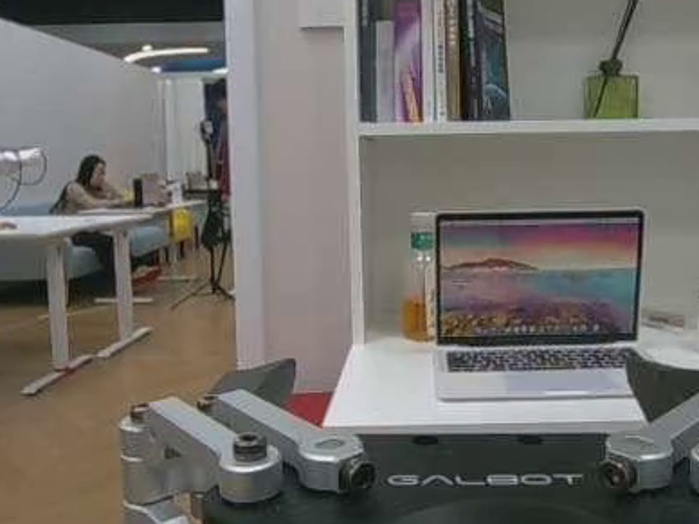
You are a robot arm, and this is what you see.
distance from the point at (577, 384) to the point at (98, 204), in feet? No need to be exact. 18 ft.
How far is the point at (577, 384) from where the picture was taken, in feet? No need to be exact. 3 ft.
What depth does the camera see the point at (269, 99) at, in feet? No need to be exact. 4 ft.
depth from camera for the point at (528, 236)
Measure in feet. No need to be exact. 3 ft.
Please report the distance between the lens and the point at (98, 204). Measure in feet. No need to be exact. 19 ft.
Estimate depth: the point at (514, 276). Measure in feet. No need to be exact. 3 ft.
